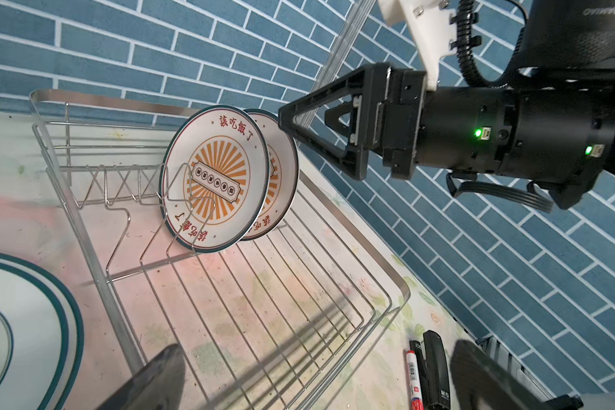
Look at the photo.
Question: With respect to the camera, is the white plate seen at <9, 316> moved farther or closer when it's brought to the rack seen at <274, 309>?
Answer: farther

Question: In the wrist camera image, does the rack seen at <274, 309> need to be moved right or left to be at the white plate seen at <9, 316>?
Answer: left

